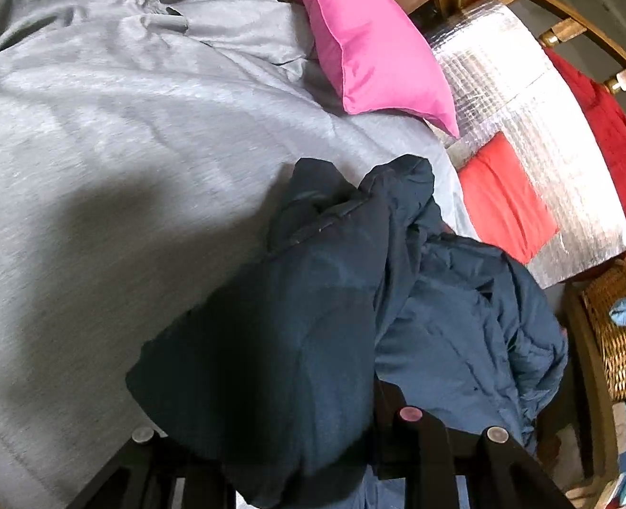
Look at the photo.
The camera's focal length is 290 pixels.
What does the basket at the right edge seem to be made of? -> It seems to be made of woven wicker.
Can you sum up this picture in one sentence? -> A black gripper is at a bundle of dark blue padded fabric on a grey sheet, with a pink cushion, a red cushion and a shiny silver sheet nearby.
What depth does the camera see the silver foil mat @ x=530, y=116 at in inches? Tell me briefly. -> 26.9 inches or so.
